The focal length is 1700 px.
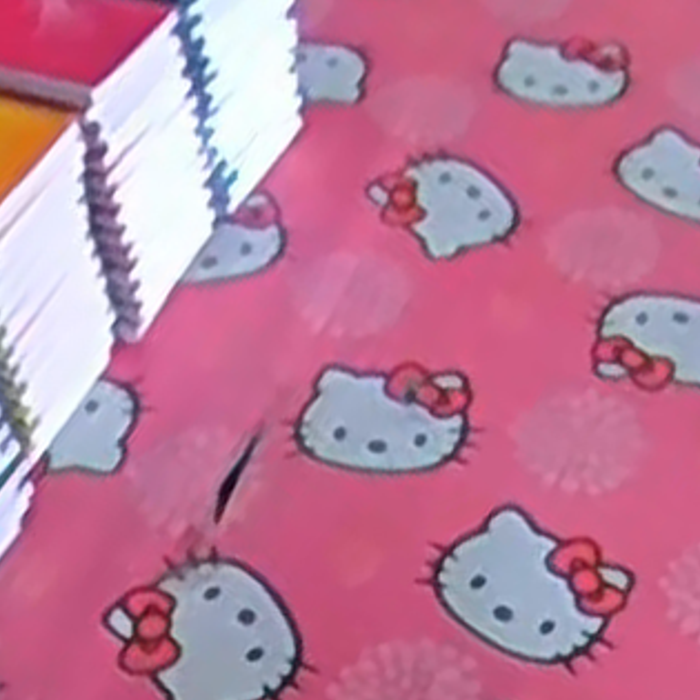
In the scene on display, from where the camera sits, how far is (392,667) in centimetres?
71.4

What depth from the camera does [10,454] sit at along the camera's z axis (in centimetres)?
76.5

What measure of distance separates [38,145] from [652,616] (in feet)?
1.120

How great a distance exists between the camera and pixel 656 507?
2.532 ft

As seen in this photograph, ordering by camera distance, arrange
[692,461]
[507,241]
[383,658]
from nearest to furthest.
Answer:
1. [383,658]
2. [692,461]
3. [507,241]

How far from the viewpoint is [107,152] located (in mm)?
816

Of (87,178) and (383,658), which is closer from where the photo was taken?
(383,658)

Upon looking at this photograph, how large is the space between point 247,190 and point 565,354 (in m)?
0.211

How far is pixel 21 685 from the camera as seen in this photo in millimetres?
715

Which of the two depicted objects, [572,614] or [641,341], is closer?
[572,614]

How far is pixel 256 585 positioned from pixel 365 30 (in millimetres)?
470

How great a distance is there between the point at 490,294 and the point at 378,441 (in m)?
0.122

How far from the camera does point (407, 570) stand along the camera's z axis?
75.8 cm

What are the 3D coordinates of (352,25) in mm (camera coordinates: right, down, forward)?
(3, -205, 1104)

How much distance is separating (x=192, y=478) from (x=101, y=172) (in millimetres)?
149

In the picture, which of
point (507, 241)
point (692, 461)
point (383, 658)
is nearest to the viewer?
point (383, 658)

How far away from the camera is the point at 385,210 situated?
965mm

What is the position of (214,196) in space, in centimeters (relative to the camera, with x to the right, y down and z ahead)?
(-7.2, -8.2, 93.4)

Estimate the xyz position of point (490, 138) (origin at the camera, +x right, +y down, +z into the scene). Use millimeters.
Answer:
(83, -125, 1015)

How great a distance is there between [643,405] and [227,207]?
0.862 feet

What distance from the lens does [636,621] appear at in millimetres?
732

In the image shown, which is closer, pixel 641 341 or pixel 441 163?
pixel 641 341

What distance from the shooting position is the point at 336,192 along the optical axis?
3.193ft
